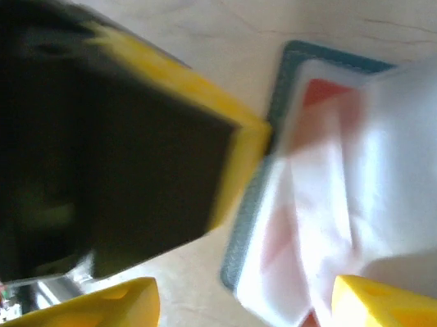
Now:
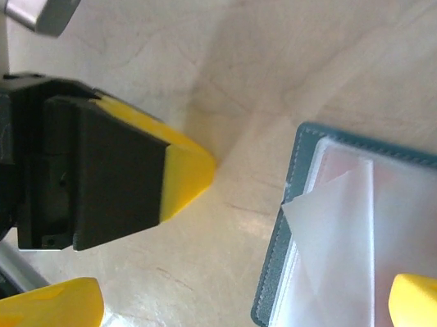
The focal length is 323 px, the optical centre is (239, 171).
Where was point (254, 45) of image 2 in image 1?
out of view
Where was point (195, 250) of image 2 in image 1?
hidden
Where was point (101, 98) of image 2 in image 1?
moved
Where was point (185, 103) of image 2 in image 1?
[172, 26]
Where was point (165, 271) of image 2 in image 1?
hidden
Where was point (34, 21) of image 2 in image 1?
out of view
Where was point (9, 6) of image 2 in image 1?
out of view
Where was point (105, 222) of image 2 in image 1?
moved
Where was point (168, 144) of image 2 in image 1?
moved
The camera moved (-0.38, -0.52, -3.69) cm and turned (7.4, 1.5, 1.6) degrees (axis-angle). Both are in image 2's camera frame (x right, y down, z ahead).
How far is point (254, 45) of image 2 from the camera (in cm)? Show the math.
Same point in image 1: out of view, so can't triangulate
Depth by eye ≈ 15.0 cm
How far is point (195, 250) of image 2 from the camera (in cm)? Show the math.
Same point in image 1: hidden, so can't triangulate
Depth by eye ≈ 18.9 cm
